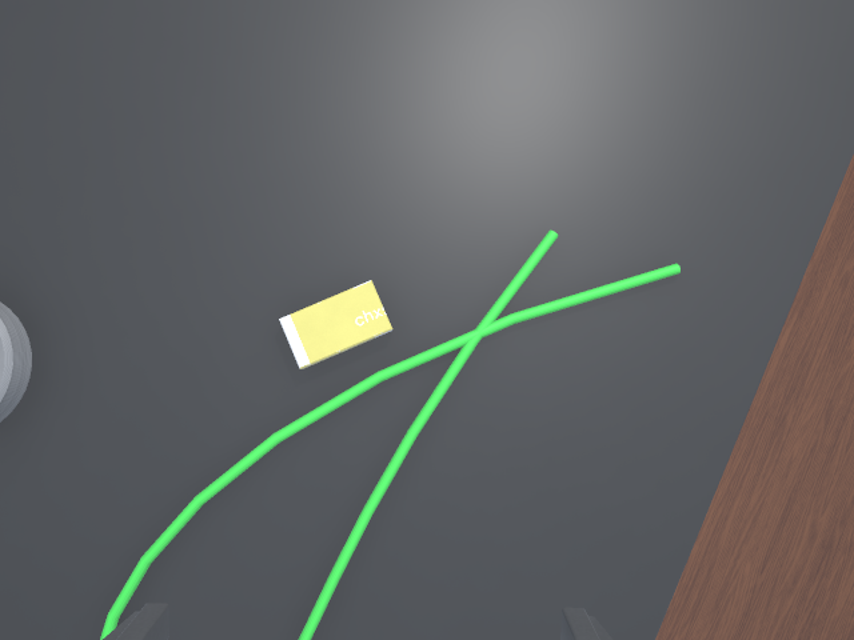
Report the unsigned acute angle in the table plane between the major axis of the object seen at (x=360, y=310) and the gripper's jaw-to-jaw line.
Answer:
approx. 25°
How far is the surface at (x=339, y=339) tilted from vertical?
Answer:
approx. 90°
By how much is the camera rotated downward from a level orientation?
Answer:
approx. 85°
